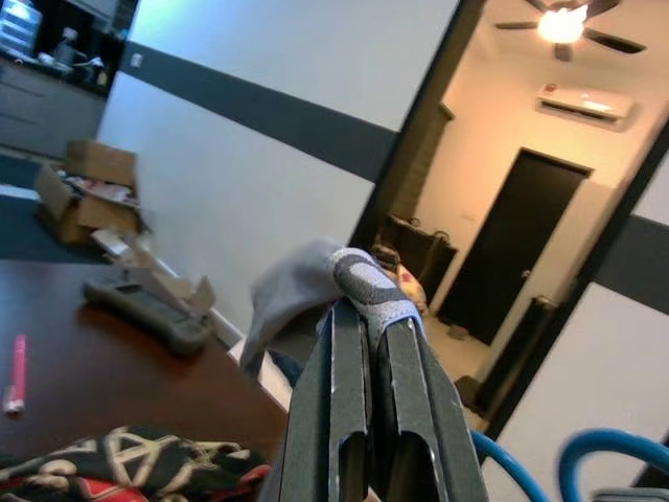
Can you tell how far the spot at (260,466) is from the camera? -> 44.5 cm or so.
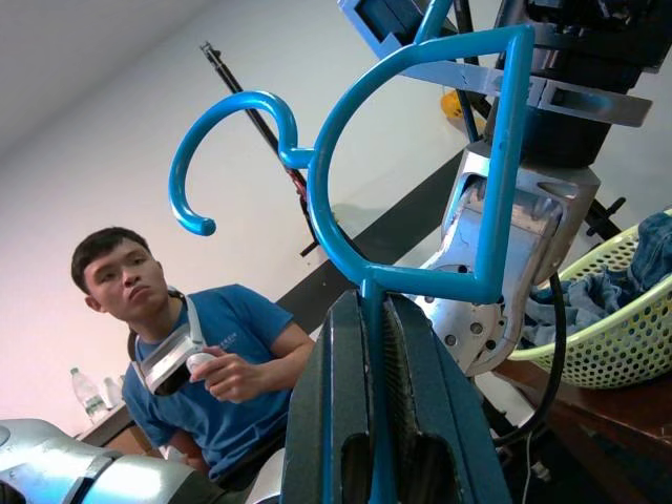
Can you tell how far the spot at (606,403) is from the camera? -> 47.5 cm or so.
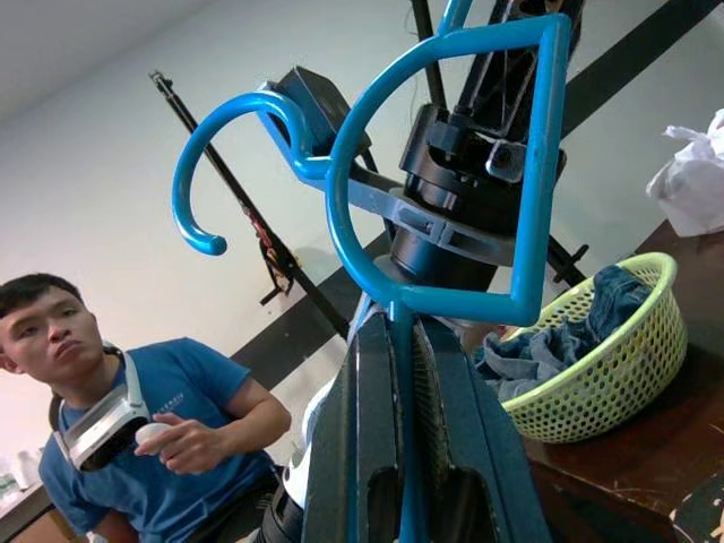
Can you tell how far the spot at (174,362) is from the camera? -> 105.4 cm or so.
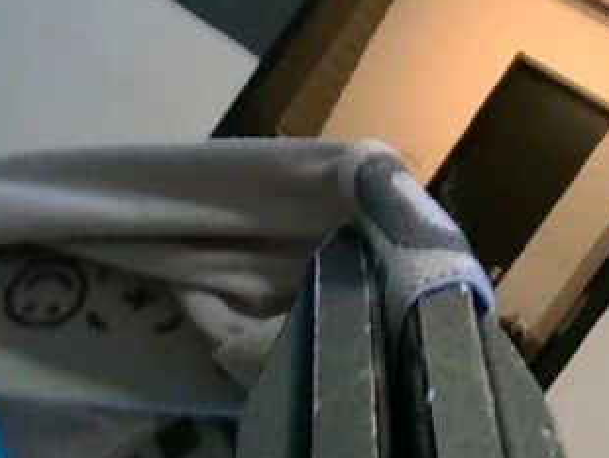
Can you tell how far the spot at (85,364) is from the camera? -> 12.5 cm or so.
